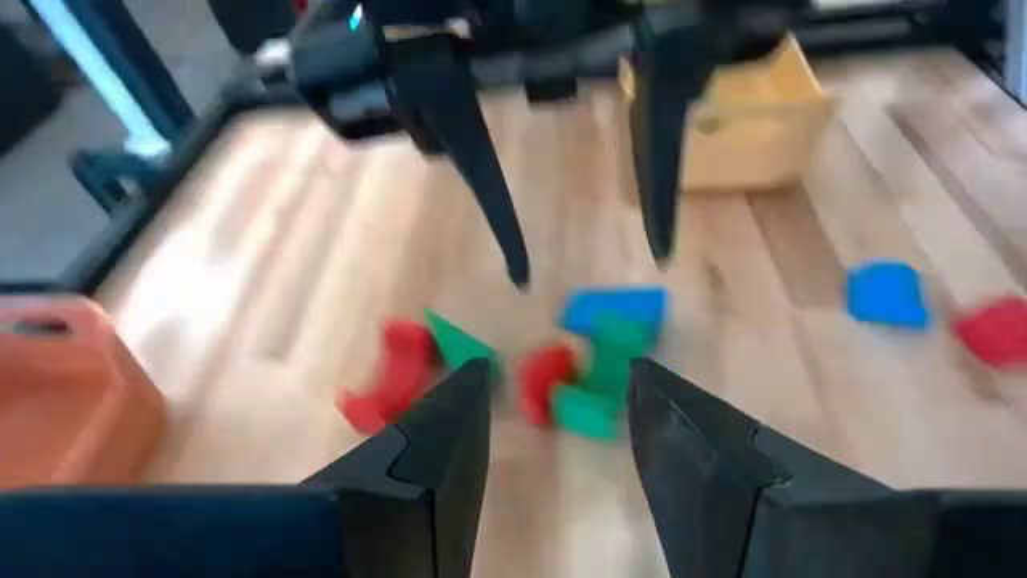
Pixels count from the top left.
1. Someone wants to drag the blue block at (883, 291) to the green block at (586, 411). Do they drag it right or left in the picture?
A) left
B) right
A)
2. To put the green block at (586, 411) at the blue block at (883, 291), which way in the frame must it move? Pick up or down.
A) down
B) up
B)
